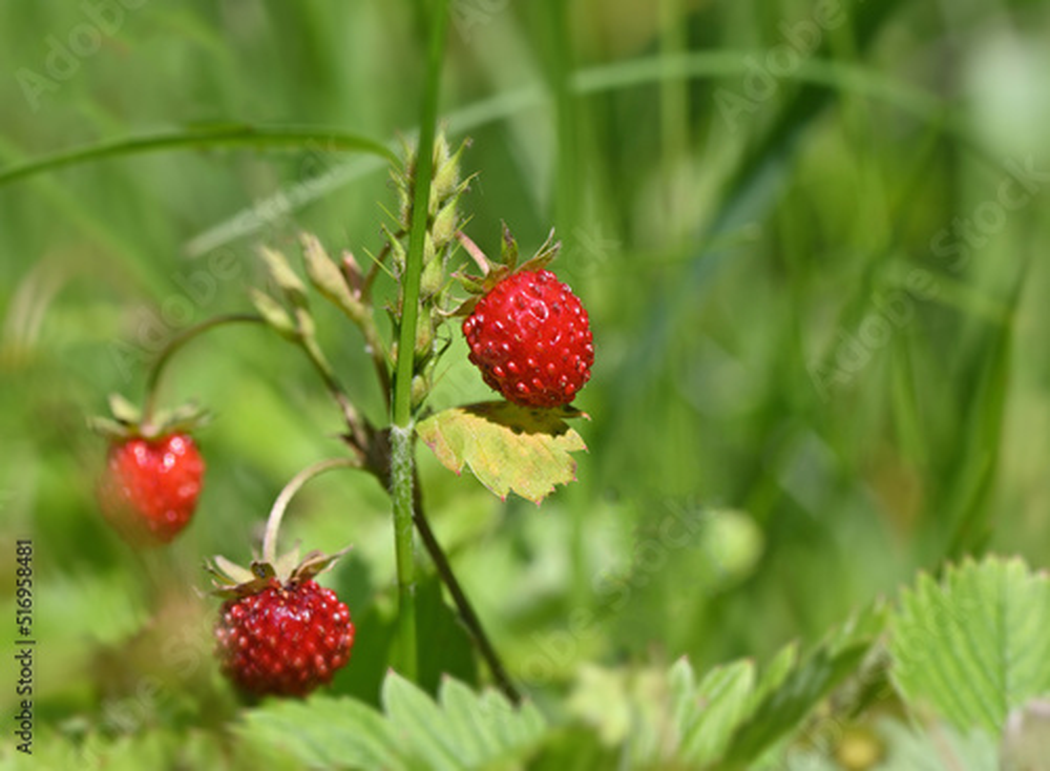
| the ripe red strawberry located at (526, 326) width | 0.9 cm |
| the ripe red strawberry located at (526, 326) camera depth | 14.9 cm |
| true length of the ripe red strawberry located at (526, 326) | 1.5 cm |
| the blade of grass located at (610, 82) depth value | 23.7 cm |
